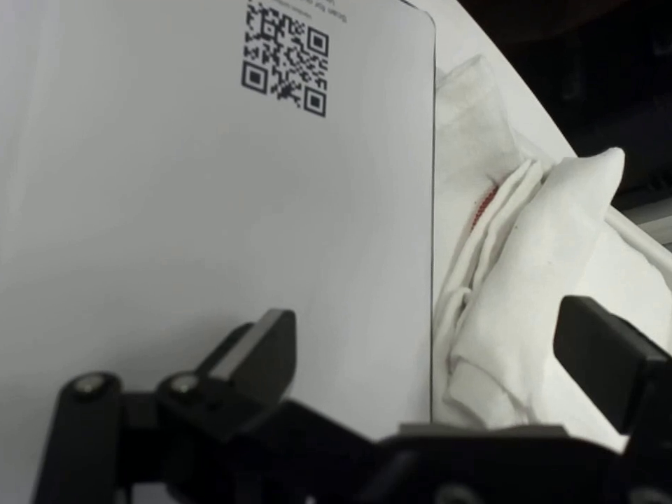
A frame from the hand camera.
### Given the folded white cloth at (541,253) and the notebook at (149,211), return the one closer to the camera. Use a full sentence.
Between the folded white cloth at (541,253) and the notebook at (149,211), the lens is nearest to the notebook.

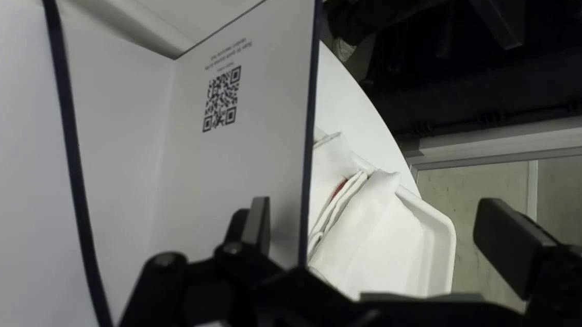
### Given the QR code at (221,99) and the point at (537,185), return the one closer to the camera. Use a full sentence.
Between the QR code at (221,99) and the point at (537,185), the lens is nearest to the QR code at (221,99).

